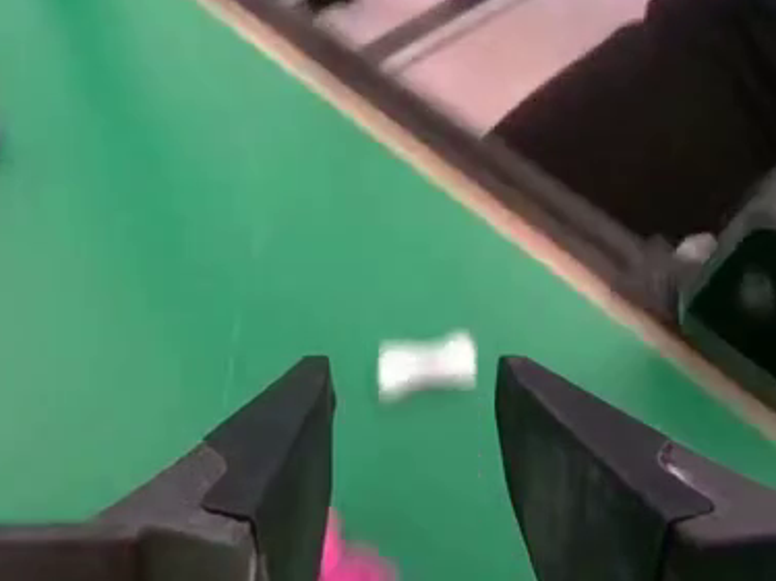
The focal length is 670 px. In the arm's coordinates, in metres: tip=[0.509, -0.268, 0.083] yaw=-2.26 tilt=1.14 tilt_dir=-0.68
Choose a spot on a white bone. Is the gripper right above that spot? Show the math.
White bone: pixel (421, 367)
Going straight down, the gripper lands at: (404, 544)
Offset right in the image ≈ 0.006 m
Offset up in the image ≈ 0.044 m
Image right, in the arm's axes = (cos(yaw), sin(yaw)) = (cos(-2.26), sin(-2.26)) = (-0.636, -0.772)
Image up, in the arm's axes = (-sin(yaw), cos(yaw)) = (0.772, -0.636)
Move = offset right × image right + offset up × image up = 0.006 × (-0.636, -0.772) + 0.044 × (0.772, -0.636) = (0.030, -0.033) m
New position = tip + move = (0.509, -0.268) + (0.030, -0.033) = (0.539, -0.301) m
Length of the move = √(0.030² + (-0.033)²) = 0.045 m
Lined up (within 0.02 m)? 0.045 ≥ 0.02, so no
